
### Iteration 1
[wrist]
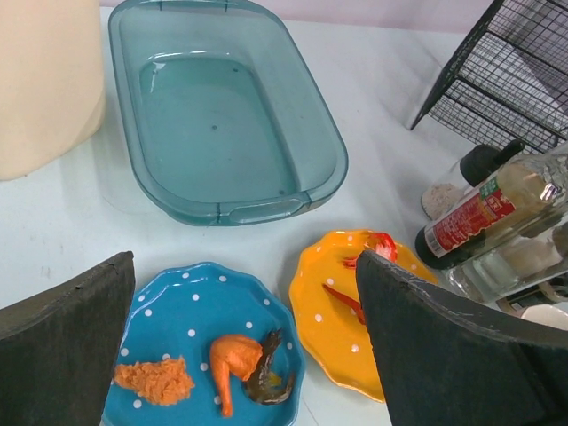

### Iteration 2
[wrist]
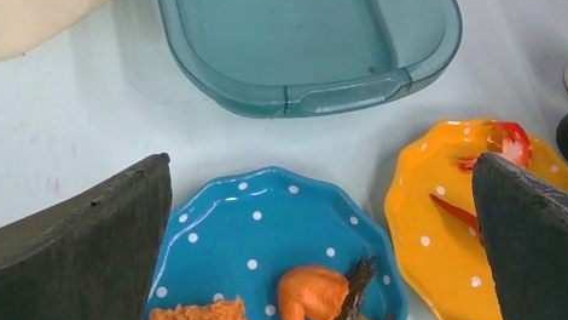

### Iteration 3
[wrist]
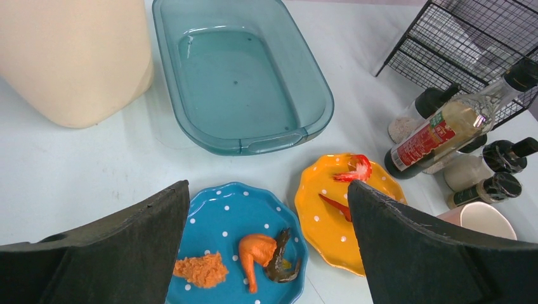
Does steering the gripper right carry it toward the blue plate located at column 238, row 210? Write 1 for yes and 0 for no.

0

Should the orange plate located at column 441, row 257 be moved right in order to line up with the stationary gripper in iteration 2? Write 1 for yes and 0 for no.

0

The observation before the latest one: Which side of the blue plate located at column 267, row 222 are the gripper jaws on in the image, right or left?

right

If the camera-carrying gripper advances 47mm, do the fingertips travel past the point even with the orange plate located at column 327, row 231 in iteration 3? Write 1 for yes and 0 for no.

0

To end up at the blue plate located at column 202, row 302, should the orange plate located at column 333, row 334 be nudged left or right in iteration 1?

left

